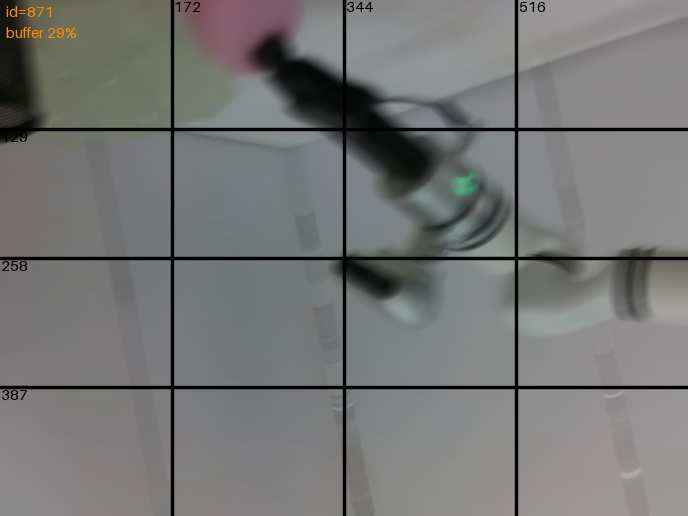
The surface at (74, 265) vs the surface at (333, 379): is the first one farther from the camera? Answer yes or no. no
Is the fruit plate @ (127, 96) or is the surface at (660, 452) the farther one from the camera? surface at (660, 452)
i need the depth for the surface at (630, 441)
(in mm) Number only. 856
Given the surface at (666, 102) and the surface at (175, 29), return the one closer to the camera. surface at (175, 29)
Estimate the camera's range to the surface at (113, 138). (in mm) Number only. 745
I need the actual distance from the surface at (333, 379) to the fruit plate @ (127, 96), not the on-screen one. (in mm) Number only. 571
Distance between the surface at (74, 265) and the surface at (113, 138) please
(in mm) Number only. 166
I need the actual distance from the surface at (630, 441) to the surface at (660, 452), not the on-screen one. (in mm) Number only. 37
